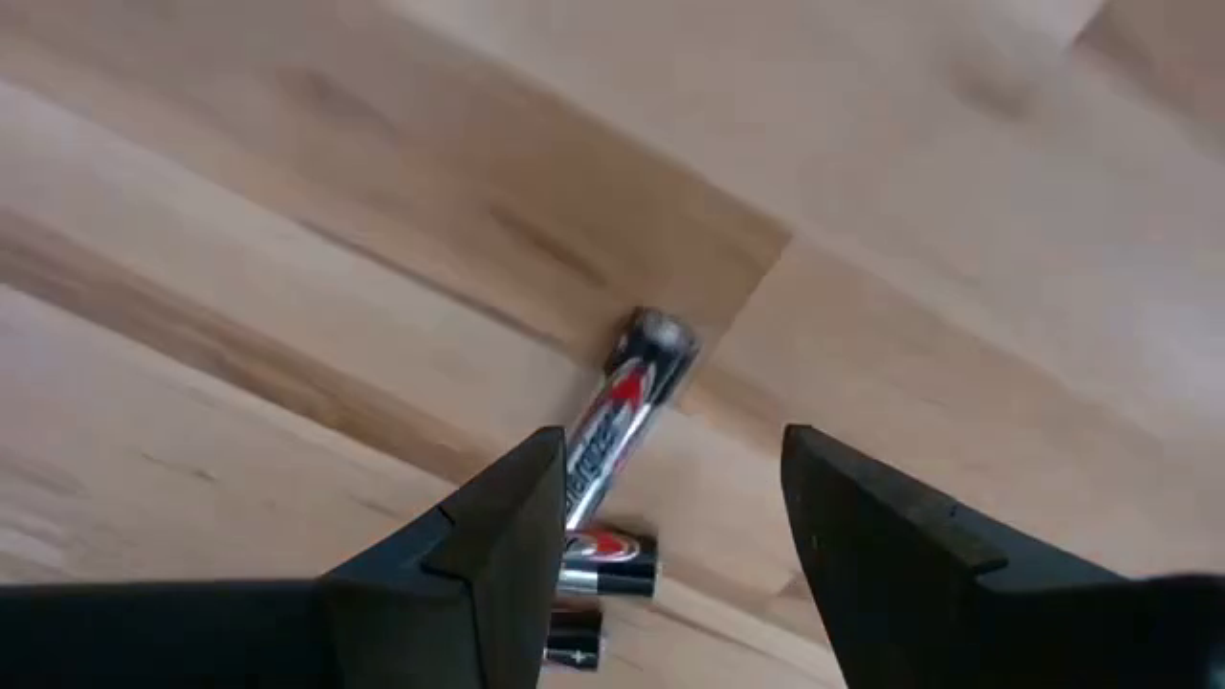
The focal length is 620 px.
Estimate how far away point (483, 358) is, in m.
0.128
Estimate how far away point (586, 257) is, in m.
0.116
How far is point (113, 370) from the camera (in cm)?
13.7
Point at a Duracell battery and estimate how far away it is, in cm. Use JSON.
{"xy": [609, 557], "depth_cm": 13.8}
